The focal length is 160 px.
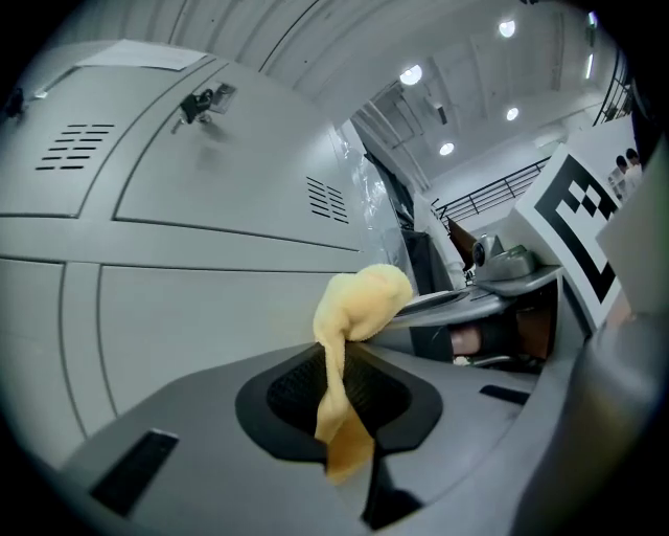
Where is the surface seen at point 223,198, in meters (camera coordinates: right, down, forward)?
(-0.091, -0.056, 0.108)

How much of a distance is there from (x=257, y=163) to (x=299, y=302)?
0.490ft

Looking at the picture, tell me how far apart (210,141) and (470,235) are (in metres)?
1.25

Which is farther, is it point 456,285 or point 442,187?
point 442,187

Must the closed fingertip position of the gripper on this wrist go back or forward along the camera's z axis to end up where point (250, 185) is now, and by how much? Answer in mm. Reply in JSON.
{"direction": "forward", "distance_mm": 19}

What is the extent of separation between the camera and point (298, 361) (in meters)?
0.07

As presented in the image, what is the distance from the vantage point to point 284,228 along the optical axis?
144 mm

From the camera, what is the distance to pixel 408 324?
80 millimetres

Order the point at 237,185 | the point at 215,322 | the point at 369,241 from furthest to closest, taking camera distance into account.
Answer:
the point at 369,241, the point at 237,185, the point at 215,322

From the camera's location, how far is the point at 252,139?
0.474ft

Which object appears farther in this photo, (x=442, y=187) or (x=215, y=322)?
(x=442, y=187)

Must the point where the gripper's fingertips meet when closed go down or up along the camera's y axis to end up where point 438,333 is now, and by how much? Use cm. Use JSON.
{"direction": "up", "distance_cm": 2.2}

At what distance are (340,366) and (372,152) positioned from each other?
441.4 cm

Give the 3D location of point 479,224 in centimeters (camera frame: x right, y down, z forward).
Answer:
(445.3, -128.4, 375.1)

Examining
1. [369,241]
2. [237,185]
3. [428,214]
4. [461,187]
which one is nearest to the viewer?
[237,185]

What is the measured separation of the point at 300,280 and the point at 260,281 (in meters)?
0.04

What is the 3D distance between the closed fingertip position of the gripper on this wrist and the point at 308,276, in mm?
65

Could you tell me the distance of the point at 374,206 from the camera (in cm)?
52.6

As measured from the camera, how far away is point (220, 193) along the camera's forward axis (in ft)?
0.35

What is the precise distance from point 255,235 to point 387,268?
106 millimetres

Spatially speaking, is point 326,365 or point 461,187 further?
point 461,187

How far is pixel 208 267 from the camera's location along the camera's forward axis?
9.0 centimetres

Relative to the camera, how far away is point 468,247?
83.3cm

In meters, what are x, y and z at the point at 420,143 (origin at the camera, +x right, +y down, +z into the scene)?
(2.444, -3.451, 3.459)

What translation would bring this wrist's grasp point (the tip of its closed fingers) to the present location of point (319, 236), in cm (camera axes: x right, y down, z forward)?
(-2.4, -8.7, 6.3)

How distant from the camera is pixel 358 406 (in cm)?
8.0

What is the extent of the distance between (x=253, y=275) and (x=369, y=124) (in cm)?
431.3
